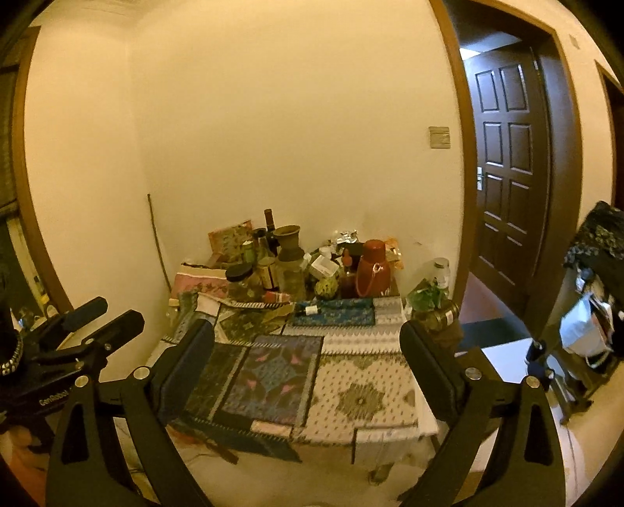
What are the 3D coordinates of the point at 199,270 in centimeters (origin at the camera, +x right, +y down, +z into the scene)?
(-40.8, 4.9, 86.3)

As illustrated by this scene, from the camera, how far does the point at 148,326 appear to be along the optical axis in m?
1.026

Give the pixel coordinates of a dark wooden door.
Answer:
[507, 163]

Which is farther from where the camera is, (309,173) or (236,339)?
(309,173)

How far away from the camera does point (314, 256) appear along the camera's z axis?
0.879 m

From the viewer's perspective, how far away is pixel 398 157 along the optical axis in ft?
2.593

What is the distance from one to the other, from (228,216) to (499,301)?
1.988 m

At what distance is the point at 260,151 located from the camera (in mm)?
870

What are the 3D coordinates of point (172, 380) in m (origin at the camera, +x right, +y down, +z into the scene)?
(-0.047, 0.044, 0.069)

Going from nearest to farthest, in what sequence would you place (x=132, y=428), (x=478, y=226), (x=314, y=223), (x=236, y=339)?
(x=132, y=428)
(x=236, y=339)
(x=314, y=223)
(x=478, y=226)

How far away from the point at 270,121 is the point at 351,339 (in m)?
0.805

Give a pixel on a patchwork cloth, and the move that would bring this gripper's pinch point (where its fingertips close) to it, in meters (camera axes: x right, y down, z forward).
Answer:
[362,397], offset (0.118, 0.252, 0.296)

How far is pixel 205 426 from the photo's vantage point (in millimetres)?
446

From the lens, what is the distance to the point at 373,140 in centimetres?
78.0

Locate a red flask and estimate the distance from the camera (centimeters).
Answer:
(373, 269), 63.4 centimeters

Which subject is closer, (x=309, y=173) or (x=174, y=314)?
(x=174, y=314)

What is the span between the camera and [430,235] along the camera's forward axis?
0.895 meters

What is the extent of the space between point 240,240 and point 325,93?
2.297 feet

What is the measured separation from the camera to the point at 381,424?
36.0cm

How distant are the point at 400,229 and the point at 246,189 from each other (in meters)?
0.651
